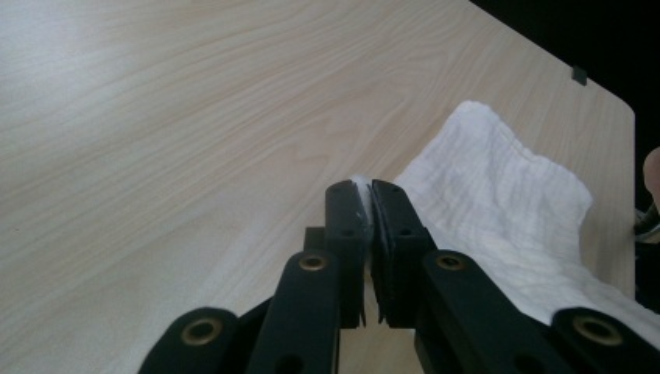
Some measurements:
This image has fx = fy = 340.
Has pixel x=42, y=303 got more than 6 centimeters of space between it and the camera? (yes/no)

yes

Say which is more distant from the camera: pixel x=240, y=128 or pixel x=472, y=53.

pixel x=472, y=53

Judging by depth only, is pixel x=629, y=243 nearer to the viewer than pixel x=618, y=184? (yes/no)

yes

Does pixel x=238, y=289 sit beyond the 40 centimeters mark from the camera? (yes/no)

no

